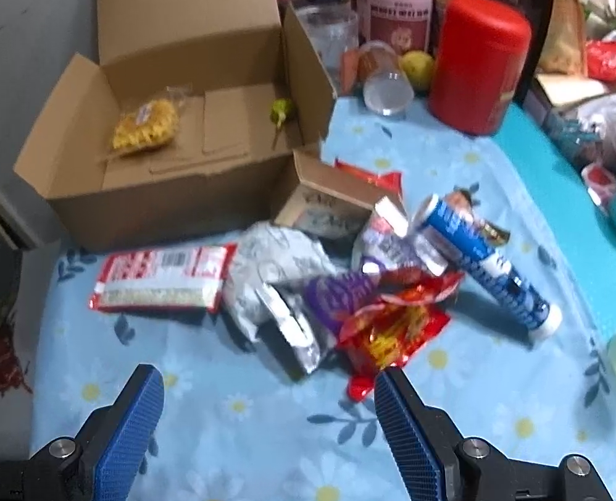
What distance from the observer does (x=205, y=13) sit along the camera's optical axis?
1.254ft

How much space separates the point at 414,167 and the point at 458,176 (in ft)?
0.159

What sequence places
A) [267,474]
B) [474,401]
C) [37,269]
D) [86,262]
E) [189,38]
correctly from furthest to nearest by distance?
[37,269]
[189,38]
[86,262]
[474,401]
[267,474]

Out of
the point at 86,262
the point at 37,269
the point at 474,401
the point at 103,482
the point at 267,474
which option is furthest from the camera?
the point at 37,269

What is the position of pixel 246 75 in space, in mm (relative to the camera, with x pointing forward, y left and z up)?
(448, 74, 226)

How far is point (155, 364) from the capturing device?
262 millimetres

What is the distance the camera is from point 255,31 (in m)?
0.397

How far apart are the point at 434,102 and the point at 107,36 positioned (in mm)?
413

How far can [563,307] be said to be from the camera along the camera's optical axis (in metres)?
0.273

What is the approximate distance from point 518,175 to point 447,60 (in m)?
0.147

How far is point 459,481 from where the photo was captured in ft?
0.219

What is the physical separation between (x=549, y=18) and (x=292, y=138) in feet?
1.170

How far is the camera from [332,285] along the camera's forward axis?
236 millimetres

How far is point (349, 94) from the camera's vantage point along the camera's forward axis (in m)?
0.445

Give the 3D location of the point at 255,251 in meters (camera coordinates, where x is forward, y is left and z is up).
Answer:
(0.273, 0.038, -0.001)

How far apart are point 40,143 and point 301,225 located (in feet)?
0.803

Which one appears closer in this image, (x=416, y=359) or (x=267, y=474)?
(x=267, y=474)

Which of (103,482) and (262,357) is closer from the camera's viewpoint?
(103,482)

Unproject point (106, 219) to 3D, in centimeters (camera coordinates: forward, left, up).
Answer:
(29.1, 17.1, 2.8)

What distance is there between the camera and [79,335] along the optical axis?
0.894 ft

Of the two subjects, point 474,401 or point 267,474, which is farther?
point 474,401

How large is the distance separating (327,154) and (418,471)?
13.66 inches

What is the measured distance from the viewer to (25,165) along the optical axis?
246 mm
